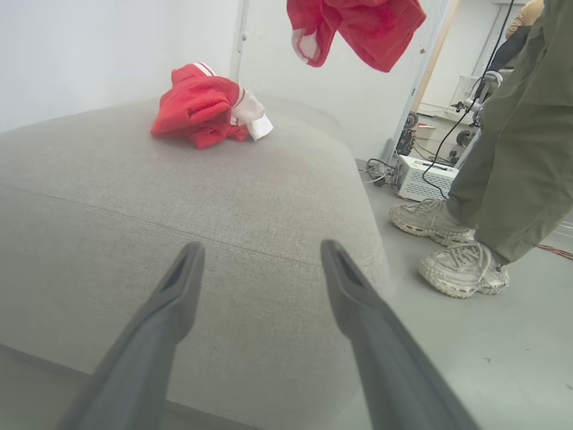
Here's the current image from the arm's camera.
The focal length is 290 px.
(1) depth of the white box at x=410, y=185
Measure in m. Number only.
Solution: 1.430
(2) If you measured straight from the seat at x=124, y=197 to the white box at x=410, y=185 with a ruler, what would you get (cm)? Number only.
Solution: 138.4
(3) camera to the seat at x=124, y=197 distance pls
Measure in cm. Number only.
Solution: 28.0
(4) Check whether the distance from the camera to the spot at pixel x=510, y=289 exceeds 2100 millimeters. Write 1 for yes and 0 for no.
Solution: 0
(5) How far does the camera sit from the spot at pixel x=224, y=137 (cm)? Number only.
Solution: 40.4
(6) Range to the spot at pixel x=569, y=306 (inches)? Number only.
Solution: 35.8
